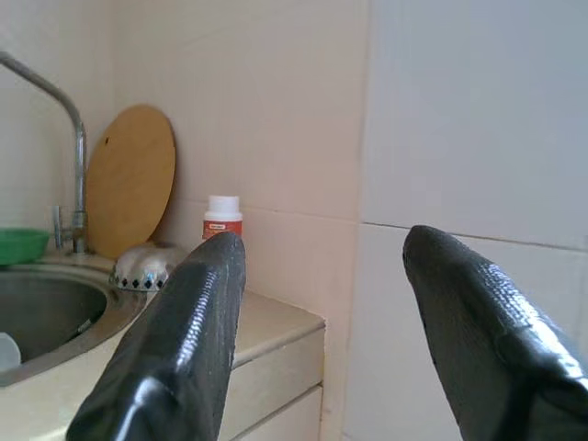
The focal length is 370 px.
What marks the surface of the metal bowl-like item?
It has a row of small dark holes or spots along its edge.
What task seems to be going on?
The open gripper seems to be near a kitchen counter, perhaps about to pick something up, but the exact task isn't clear.
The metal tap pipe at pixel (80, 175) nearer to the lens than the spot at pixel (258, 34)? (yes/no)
no
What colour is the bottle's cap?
The bottle's cap is white.
